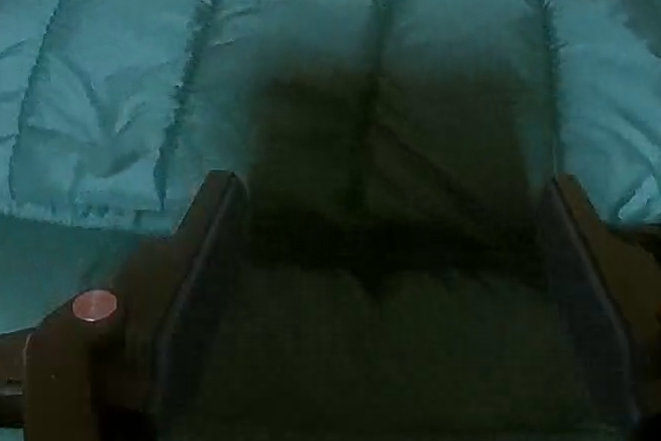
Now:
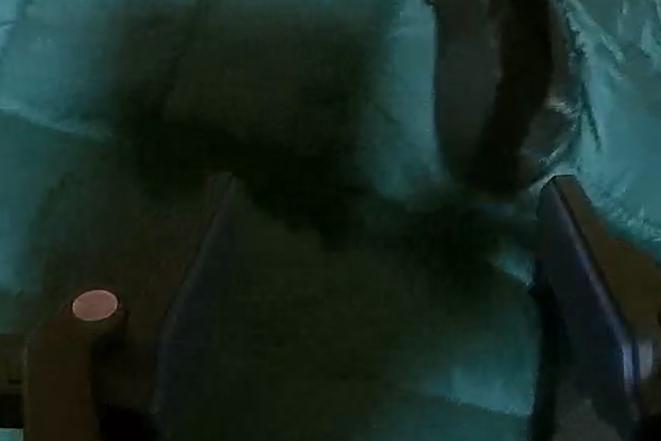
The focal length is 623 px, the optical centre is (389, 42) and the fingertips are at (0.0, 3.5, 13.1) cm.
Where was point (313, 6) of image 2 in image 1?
[301, 45]
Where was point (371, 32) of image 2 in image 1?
[369, 52]
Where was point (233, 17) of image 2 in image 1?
[222, 80]
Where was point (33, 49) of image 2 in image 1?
[38, 156]
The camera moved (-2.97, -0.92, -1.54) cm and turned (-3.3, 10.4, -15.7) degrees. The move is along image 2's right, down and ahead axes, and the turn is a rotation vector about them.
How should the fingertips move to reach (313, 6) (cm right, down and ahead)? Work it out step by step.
Same point in image 1: (301, 45)
Lens distortion: small
Corrected for the turn = (301, 45) rotated by (3.3, -10.4, 15.7) degrees = (190, -32)
Shift in x = 190 − 313 = -123 px
Pixels from centre = 190 − 389 = -199 px
Depth = (focal length × move right − pixels from centre × move ahead) / shift = (623 × (-2.97) − (-199) × (-1.54)) / (-123) = (-1850.31 − 306.46) / (-123) = -2156.77 / (-123) = 17.5 cm
Right of the camera = (x − centre x) × depth / focal length = (313 − 389) × 17.5 / 623 = -2.1 cm
Down from the camera = (y − centre y) × depth / focal length = (6 − 42) × 17.5 / 623 = -1.0 cm
Offset = (right, down, depth) − fingertips = (-2.1, -1.0, 17.5) − (0.0, 3.5, 13.1) = (-2.1, -4.5, 4.4) cm
Would the fingertips close on that exact spot? no
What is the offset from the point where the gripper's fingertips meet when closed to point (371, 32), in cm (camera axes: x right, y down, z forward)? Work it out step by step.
Same point in image 1: (369, 52)
Lens distortion: small
Corrected for the turn = (369, 52) rotated by (3.3, -10.4, 15.7) degrees = (258, -5)
Shift in x = 258 − 371 = -113 px
Pixels from centre = 258 − 389 = -131 px
Depth = (focal length × move right − pixels from centre × move ahead) / shift = (623 × (-2.97) − (-131) × (-1.54)) / (-113) = (-1850.31 − 201.74) / (-113) = -2052.05 / (-113) = 18.2 cm
Right of the camera = (x − centre x) × depth / focal length = (371 − 389) × 18.2 / 623 = -0.5 cm
Down from the camera = (y − centre y) × depth / focal length = (32 − 42) × 18.2 / 623 = -0.3 cm
Offset = (right, down, depth) − fingertips = (-0.5, -0.3, 18.2) − (0.0, 3.5, 13.1) = (-0.5, -3.8, 5.1) cm
Would the fingertips close on that exact spot? no
